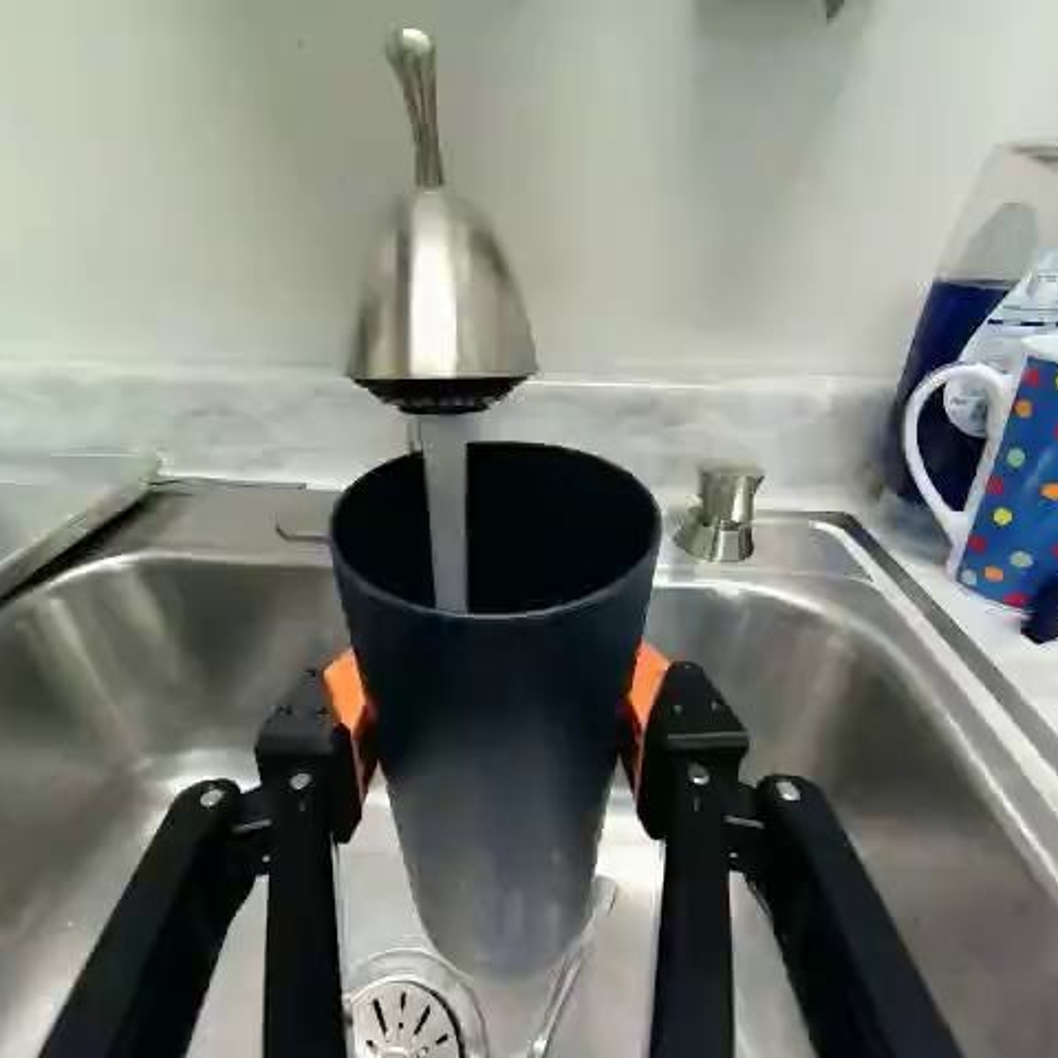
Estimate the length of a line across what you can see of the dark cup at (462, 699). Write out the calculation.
True size ~ 5.5 cm
Edges: (364, 681), (619, 730)
Size in the image = sqrt((619 - 364)**2 + (730 - 681)**2) = 260 px
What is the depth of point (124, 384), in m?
0.452
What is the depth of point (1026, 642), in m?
0.284
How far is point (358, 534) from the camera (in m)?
0.119
